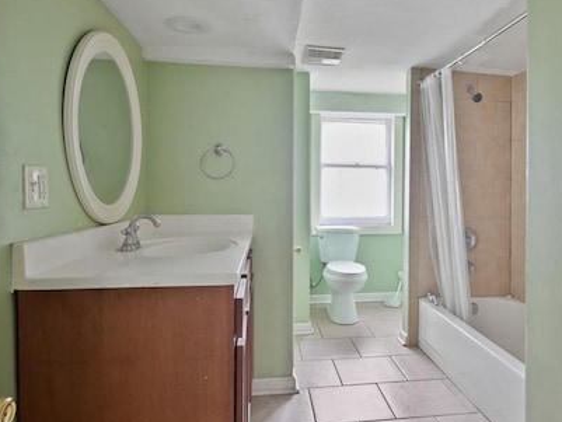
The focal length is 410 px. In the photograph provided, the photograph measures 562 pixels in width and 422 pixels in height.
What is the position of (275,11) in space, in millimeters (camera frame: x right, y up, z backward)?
(-19, 879, -1747)

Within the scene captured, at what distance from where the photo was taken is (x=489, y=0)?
1.76 meters

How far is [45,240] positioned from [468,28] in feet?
7.31

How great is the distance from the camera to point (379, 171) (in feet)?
14.1

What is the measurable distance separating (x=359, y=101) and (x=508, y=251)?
203cm

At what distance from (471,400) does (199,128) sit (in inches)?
88.1

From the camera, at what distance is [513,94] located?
297 cm

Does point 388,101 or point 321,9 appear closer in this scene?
point 321,9

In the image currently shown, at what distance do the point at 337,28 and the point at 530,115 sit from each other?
3.96 ft

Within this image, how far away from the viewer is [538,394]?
1560 mm

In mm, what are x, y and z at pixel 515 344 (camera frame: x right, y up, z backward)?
(1734, -984, -2866)

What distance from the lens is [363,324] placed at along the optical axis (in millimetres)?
3728

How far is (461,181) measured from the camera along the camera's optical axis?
3.04 metres

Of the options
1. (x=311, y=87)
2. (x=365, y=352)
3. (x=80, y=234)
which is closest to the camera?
(x=80, y=234)

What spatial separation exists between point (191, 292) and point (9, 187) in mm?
575

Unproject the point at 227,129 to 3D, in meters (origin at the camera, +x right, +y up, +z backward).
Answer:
(-0.30, 0.49, -2.45)

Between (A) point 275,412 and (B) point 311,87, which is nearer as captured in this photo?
(A) point 275,412

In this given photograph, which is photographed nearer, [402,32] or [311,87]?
[402,32]

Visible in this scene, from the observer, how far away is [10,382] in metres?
1.35

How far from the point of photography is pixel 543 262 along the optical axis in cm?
150

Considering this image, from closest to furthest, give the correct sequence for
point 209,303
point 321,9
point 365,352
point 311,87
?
point 209,303 < point 321,9 < point 365,352 < point 311,87

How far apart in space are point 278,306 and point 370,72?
1.99m

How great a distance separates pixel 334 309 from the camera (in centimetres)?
379
